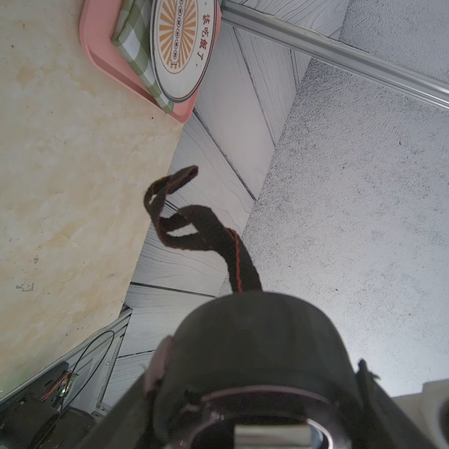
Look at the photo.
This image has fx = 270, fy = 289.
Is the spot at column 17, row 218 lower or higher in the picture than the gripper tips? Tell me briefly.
In the picture, the spot at column 17, row 218 appears higher than the gripper tips.
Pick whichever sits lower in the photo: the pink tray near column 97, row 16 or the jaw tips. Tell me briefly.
In the photo, the jaw tips appear lower than the pink tray near column 97, row 16.
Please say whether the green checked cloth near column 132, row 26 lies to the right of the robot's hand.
No
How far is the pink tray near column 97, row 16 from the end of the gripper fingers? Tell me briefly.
roughly 14.6 inches
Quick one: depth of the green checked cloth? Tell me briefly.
Estimated at 12.9 inches.
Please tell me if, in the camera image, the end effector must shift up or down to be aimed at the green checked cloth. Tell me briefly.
Up in the wrist-cam view.
